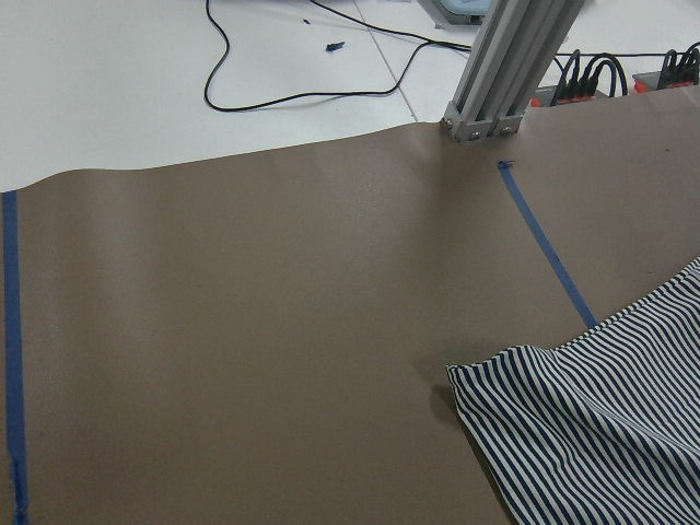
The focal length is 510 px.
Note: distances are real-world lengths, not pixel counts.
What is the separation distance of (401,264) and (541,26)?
8.07 inches

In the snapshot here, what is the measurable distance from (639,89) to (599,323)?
18.26 inches

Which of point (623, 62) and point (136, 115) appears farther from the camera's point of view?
point (623, 62)

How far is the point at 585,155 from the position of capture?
0.484m

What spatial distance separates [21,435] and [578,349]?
0.376m

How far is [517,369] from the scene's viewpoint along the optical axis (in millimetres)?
350

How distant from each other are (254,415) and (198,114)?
0.395 meters

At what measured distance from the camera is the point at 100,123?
56.4 cm

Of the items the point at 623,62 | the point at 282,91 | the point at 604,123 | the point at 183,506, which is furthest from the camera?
the point at 623,62

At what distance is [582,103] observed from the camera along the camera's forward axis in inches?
20.56

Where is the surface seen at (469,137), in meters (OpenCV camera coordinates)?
(0.108, -0.116, 0.462)

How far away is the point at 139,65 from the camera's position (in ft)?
2.024

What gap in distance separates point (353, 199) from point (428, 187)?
0.222 feet

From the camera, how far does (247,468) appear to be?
31.0cm

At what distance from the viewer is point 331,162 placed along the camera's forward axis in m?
0.440

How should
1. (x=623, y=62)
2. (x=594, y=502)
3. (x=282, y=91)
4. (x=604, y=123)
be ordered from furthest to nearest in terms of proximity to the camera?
(x=623, y=62) > (x=282, y=91) > (x=604, y=123) > (x=594, y=502)

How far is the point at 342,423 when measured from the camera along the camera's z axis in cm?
33.0

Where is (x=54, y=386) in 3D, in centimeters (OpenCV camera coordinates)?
(-18.7, 7.6, 31.9)

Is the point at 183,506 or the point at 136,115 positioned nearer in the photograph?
the point at 183,506

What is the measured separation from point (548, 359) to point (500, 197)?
0.491 feet

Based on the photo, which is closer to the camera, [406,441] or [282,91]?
[406,441]

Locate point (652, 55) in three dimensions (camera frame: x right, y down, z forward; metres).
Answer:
(0.430, -0.300, 0.722)

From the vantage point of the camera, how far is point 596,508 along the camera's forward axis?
0.322 meters
